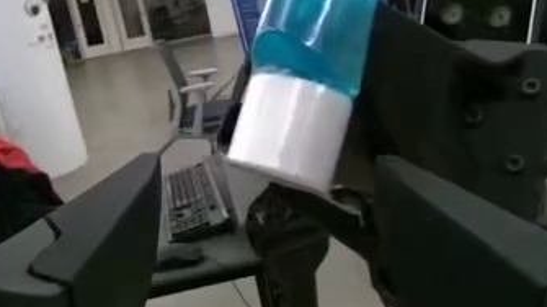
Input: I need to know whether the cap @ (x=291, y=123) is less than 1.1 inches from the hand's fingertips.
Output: Yep.
